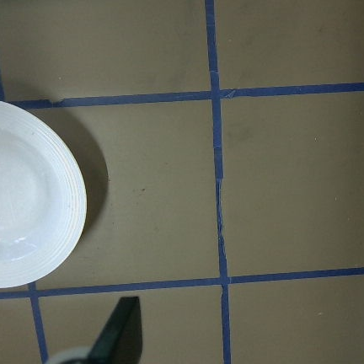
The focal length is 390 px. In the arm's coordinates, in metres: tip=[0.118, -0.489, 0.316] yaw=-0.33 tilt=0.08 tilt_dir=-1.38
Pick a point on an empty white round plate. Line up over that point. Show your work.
Empty white round plate: at (15, 204)
Where the gripper would land: (228, 166)
Offset right in the picture ≈ -0.256 m
Offset up in the picture ≈ -0.038 m
Picture right, in the arm's axes = (cos(yaw), sin(yaw)) = (cos(-0.33), sin(-0.33)) = (0.946, -0.324)
Picture up, in the arm's axes = (-sin(yaw), cos(yaw)) = (0.324, 0.946)
Move = offset right · picture right + offset up · picture up = -0.256 · (0.946, -0.324) + (-0.038) · (0.324, 0.946) = (-0.254, 0.047) m
New position = tip + move = (0.118, -0.489) + (-0.254, 0.047) = (-0.136, -0.442) m
Length of the move = √((-0.254)² + 0.047²) = 0.258 m
Lined up before moving (within 0.02 m)? 0.258 ≥ 0.02, so no
